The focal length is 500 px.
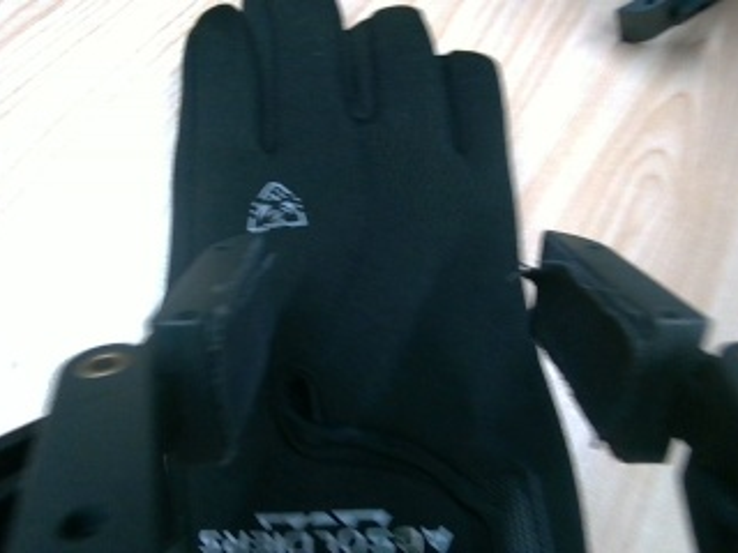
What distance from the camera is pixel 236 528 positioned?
103mm

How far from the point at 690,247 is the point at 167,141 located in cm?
18.7

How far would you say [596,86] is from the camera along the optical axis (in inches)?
8.14

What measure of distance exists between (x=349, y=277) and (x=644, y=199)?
0.398 feet

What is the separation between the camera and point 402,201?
15.7 cm

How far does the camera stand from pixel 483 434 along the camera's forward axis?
0.395 feet

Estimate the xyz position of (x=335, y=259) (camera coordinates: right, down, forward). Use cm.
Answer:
(-1.0, -0.5, 14.5)

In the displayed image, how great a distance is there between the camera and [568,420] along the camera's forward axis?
146 mm

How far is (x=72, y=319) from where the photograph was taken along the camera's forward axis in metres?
0.138

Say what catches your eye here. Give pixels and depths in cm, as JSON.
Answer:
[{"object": "glove", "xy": [363, 231], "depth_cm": 15.1}]

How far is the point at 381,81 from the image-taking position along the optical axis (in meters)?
0.177

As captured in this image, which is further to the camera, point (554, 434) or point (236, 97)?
point (236, 97)

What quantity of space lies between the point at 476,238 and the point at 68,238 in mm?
121

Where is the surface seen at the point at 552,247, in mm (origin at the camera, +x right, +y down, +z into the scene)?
(36, -6, 98)

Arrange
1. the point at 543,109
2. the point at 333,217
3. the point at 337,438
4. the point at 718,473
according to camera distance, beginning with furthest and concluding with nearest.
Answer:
the point at 543,109
the point at 333,217
the point at 337,438
the point at 718,473

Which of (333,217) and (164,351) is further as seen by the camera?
(333,217)

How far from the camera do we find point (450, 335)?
0.134 metres

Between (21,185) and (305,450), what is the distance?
11.8 centimetres
